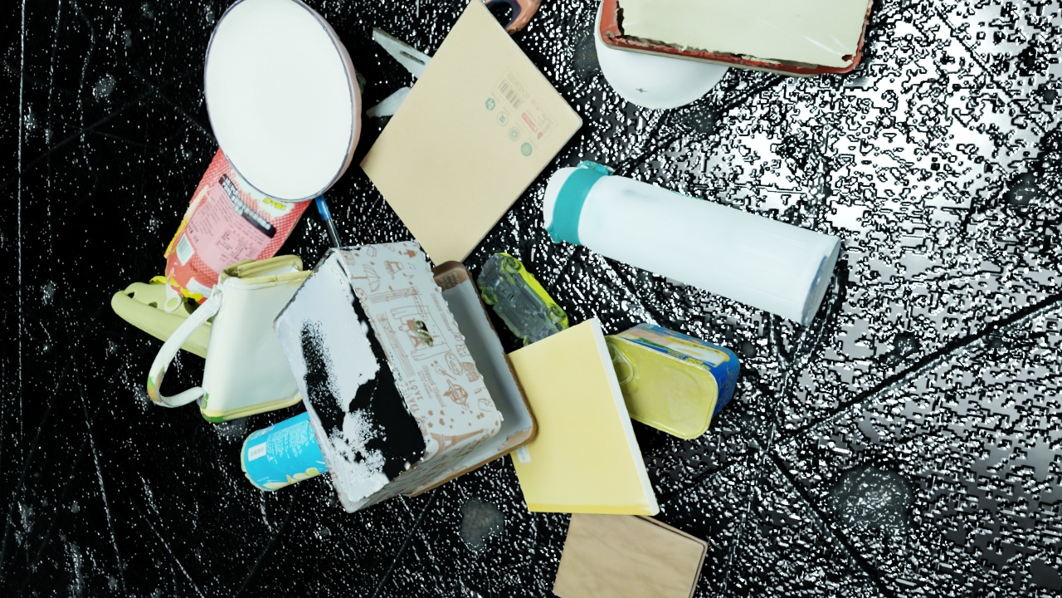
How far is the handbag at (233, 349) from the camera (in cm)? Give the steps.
Edge pixels: (231, 265), (230, 420)
Actual span across the line of sight ~ 15.5 cm
Apparent span = sqrt((231 - 230)**2 + (420 - 265)**2) = 155 px
Focal length ~ 760 px
Depth = focal length * actual span / apparent span = 760 * 15.5 / 155 = 76.0 cm
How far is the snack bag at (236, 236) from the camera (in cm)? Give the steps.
Edge pixels: (252, 186), (188, 298)
Actual span across the line of sight ~ 13.8 cm
Apparent span = sqrt((252 - 188)**2 + (298 - 186)**2) = 129 px
Depth = focal length * actual span / apparent span = 760 * 13.8 / 129 = 81.3 cm
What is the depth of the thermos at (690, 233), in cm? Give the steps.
Edge pixels: (546, 190), (828, 284)
Actual span across the line of sight ~ 22.9 cm
Apparent span = sqrt((828 - 546)**2 + (284 - 190)**2) = 297 px
Depth = focal length * actual span / apparent span = 760 * 22.9 / 297 = 58.6 cm
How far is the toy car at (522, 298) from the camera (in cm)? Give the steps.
Edge pixels: (486, 260), (552, 335)
Actual span across the line of sight ~ 8.8 cm
Apparent span = sqrt((552 - 486)**2 + (335 - 260)**2) = 100 px
Depth = focal length * actual span / apparent span = 760 * 8.8 / 100 = 66.9 cm
